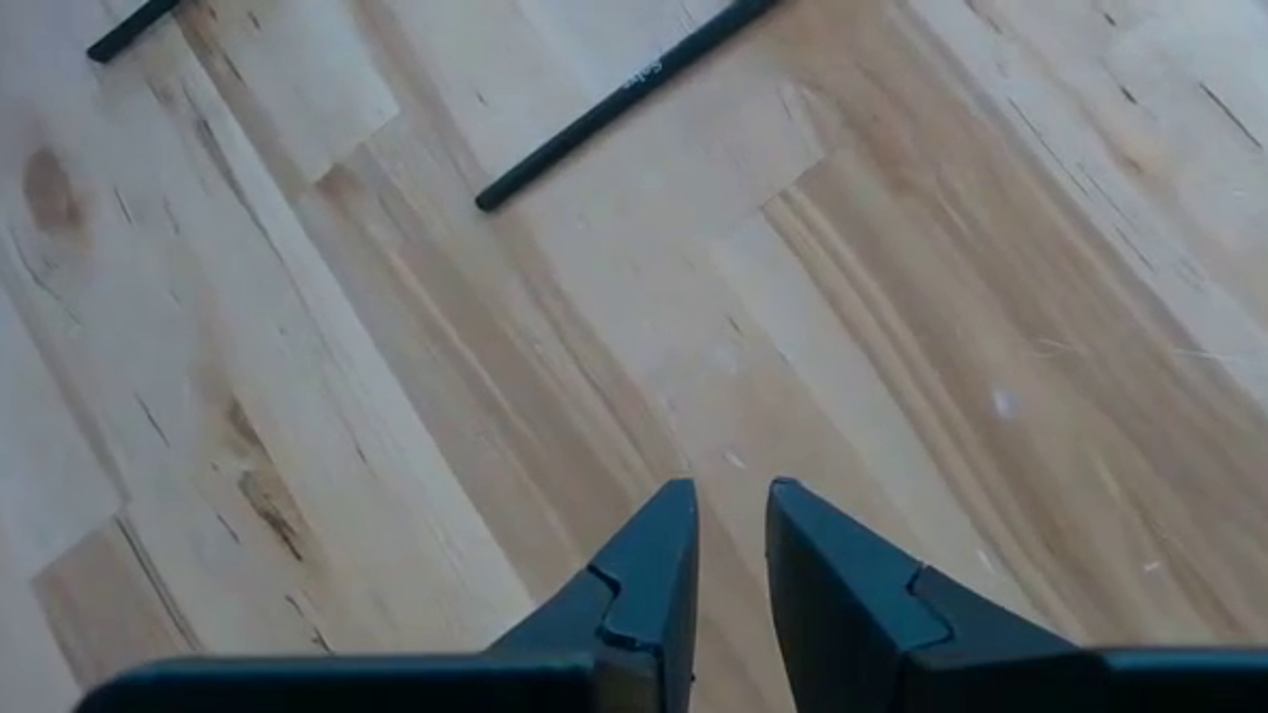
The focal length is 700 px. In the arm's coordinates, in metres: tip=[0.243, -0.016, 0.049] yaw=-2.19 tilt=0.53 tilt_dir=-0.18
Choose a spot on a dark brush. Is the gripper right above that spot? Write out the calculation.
Dark brush: at (628, 97)
Spot straight below the gripper: (777, 492)
Offset right in the image ≈ -0.038 m
Offset up in the image ≈ 0.103 m
Image right, in the arm's axes = (cos(yaw), sin(yaw)) = (cos(-2.19), sin(-2.19)) = (-0.580, -0.814)
Image up, in the arm's axes = (-sin(yaw), cos(yaw)) = (0.814, -0.580)
Move = offset right * image right + offset up * image up = -0.038 * (-0.580, -0.814) + 0.103 * (0.814, -0.580) = (0.106, -0.029) m
Target = tip + move = (0.243, -0.016) + (0.106, -0.029) = (0.349, -0.045) m
Distance to move = sqrt(0.106^2 + (-0.029)^2) = 0.110 m
Lined up (within 0.02 m)? 0.110 >= 0.02, so no
